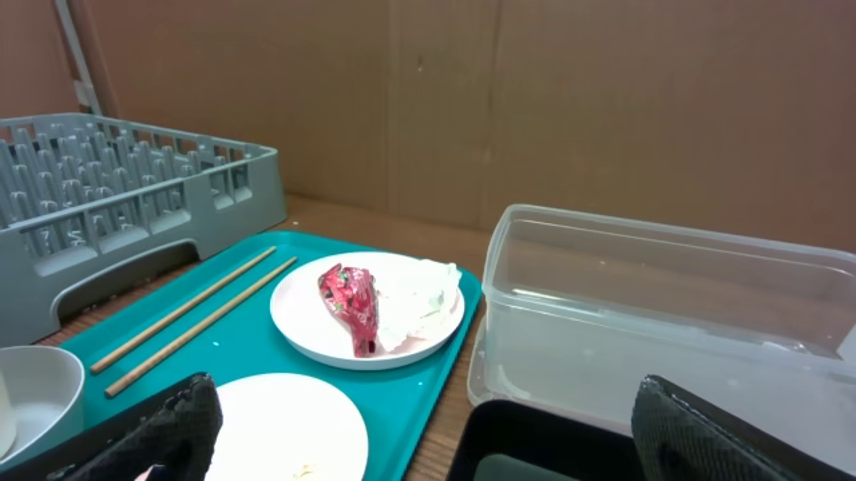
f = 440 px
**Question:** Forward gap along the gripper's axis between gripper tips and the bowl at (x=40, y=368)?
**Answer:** 16.1 cm

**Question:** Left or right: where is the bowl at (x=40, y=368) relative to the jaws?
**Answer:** Left

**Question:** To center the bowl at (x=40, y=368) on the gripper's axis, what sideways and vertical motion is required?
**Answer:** Left: 26.8 cm; down: 13.5 cm

